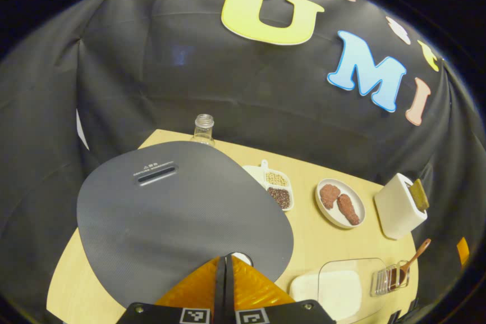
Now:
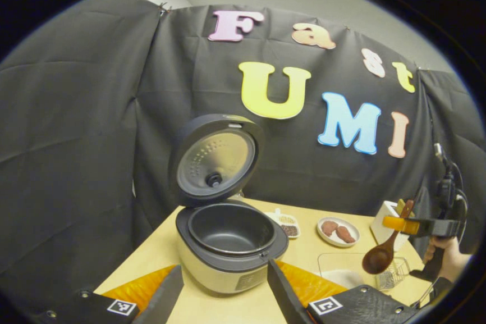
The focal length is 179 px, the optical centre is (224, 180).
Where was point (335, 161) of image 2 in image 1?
[345, 108]
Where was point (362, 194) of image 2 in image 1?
[370, 153]
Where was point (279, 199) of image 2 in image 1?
[267, 144]
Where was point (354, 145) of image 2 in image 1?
[371, 96]
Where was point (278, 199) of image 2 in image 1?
[266, 145]
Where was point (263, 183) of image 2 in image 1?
[247, 123]
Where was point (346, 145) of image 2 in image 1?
[362, 92]
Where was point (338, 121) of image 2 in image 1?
[356, 64]
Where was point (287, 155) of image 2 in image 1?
[283, 89]
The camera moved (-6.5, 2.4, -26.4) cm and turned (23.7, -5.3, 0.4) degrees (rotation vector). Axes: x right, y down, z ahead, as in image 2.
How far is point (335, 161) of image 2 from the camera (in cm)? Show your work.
In image 1: (345, 108)
Lens distortion: too large to triangulate
Estimated depth ≈ 86.4 cm
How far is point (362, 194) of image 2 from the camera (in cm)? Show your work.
In image 1: (370, 153)
Lens distortion: too large to triangulate
Estimated depth ≈ 90.4 cm
